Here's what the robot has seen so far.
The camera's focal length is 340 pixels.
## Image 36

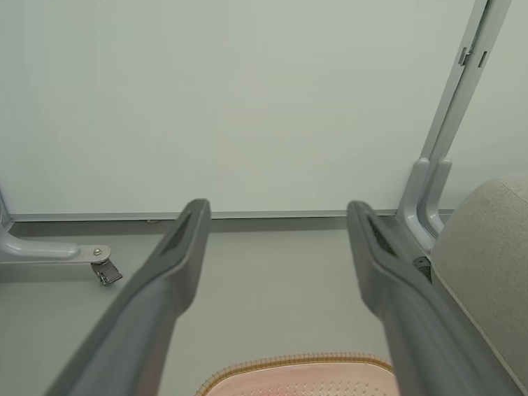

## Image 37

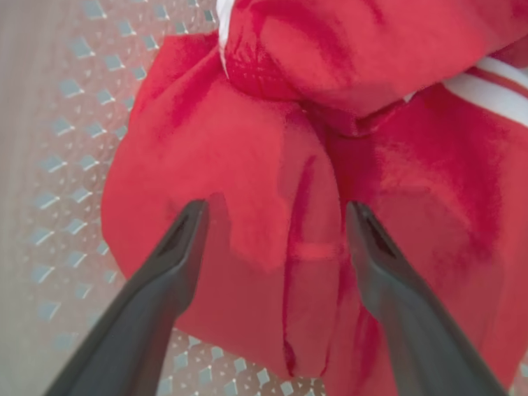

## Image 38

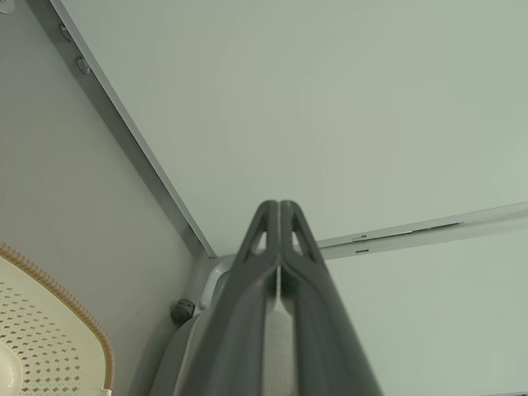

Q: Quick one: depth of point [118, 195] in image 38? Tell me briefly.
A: 76.4 cm from the camera.
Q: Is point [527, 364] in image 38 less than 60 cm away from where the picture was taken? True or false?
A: False
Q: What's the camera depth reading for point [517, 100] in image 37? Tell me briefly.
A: Looks like 12.7 cm.
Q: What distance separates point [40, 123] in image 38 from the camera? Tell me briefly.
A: Point [40, 123] in image 38 sits about 60.5 cm away.
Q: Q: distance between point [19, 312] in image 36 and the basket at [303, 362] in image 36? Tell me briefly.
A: About 54.2 cm.
